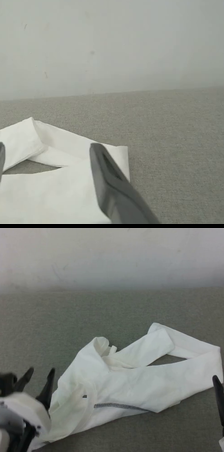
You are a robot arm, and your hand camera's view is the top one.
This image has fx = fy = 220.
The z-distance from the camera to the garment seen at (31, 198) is 9 inches.
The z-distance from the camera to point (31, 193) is 9 inches.
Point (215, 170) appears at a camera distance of 11 inches.
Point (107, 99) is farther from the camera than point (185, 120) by 3 inches.
